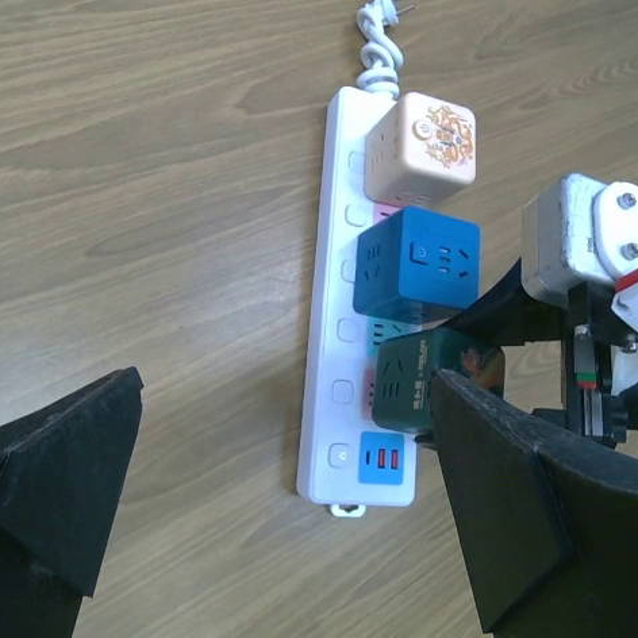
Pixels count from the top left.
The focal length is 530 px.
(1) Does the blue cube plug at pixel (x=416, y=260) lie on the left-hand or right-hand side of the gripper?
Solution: right
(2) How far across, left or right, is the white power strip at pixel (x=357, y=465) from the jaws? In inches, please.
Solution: right: 1.6
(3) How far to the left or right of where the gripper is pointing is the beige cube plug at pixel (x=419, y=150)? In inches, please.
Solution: right: 3.1
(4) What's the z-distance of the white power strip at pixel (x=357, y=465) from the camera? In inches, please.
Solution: 13.7
